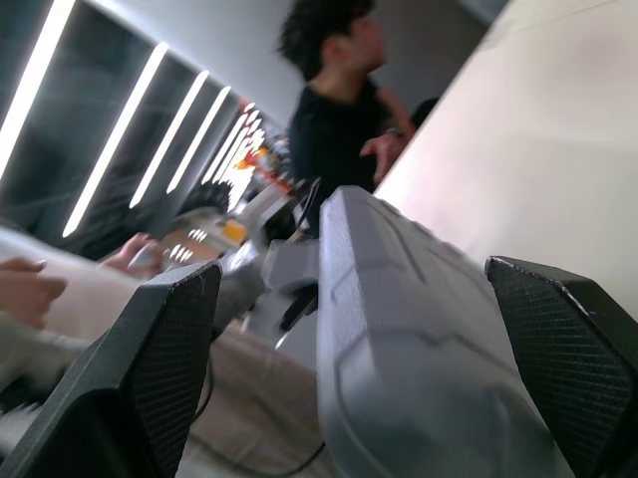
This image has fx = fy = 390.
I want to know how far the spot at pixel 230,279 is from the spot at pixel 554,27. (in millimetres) 457 millimetres.
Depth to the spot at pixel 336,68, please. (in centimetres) 96.6 centimetres.
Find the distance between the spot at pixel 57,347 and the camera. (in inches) 14.8 inches.
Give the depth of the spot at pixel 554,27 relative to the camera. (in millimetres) 412 millimetres.
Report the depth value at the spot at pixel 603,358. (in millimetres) 62 millimetres.
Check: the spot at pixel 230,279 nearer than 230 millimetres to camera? No.
